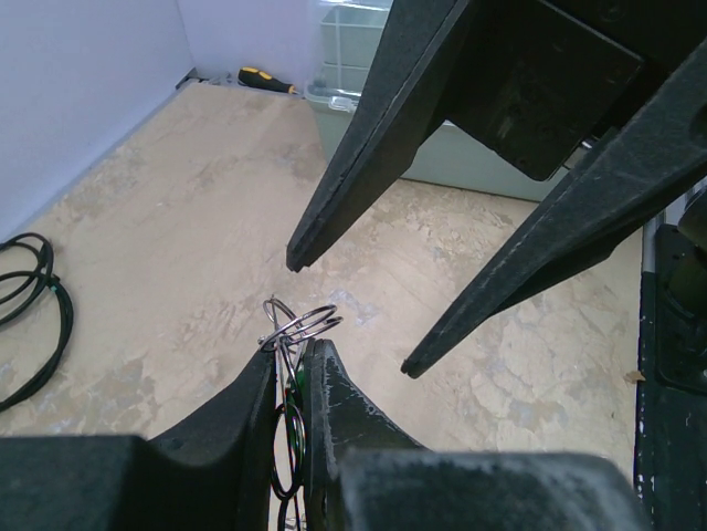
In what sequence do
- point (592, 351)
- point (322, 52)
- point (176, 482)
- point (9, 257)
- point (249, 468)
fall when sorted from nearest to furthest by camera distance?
point (176, 482) < point (249, 468) < point (592, 351) < point (322, 52) < point (9, 257)

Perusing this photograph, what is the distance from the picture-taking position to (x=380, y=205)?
588 mm

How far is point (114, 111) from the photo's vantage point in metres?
0.720

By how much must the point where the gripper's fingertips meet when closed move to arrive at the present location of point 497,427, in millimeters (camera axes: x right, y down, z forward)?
(137, 110, 256)

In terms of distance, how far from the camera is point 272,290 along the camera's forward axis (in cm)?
50.6

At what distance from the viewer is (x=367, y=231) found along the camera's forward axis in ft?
1.831

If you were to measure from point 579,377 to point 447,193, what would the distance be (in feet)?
0.871

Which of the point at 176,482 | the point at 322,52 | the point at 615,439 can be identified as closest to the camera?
the point at 176,482

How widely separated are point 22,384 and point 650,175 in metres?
0.529

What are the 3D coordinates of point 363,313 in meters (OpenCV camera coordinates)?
(0.009, 0.049, 0.483)

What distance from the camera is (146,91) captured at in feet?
2.522

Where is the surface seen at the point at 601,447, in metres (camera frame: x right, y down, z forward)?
(0.199, 0.147, 0.391)

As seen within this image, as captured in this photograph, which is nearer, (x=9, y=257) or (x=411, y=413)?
(x=411, y=413)

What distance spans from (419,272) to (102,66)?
560mm

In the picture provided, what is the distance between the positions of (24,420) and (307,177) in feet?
1.358

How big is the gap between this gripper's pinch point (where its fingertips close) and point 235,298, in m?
0.370

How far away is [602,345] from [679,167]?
0.408m

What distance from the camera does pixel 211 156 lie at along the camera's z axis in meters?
0.668

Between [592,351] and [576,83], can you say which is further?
[592,351]

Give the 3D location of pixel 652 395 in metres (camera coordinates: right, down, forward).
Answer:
(0.254, 0.111, 0.416)

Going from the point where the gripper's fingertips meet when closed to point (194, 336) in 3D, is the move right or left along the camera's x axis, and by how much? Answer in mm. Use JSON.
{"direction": "left", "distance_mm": 144}

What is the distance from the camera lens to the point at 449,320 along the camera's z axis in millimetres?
110

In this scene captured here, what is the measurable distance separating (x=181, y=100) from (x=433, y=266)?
0.531m

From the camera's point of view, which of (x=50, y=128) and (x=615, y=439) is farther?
(x=50, y=128)

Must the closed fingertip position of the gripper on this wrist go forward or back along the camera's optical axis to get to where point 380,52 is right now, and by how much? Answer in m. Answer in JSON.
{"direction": "back", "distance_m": 0.037}

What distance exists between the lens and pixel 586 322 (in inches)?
18.46

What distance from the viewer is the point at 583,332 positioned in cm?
46.2
